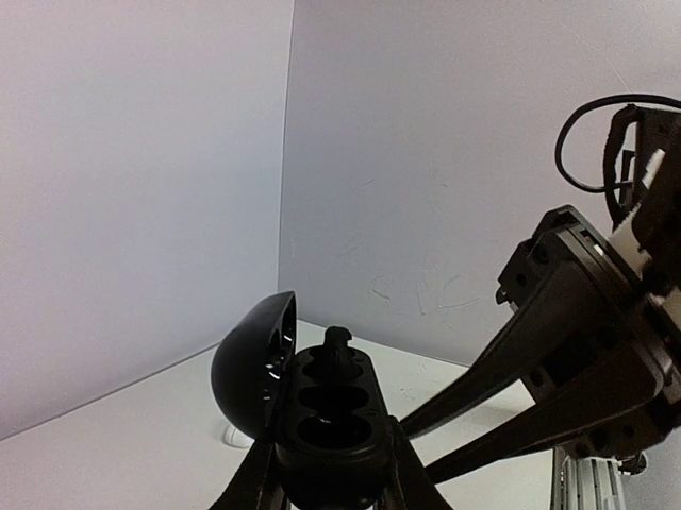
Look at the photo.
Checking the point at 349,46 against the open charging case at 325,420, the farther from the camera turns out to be the point at 349,46.
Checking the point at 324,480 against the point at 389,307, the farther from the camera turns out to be the point at 389,307.
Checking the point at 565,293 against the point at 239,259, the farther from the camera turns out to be the point at 239,259.
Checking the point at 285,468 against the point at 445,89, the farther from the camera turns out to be the point at 445,89.
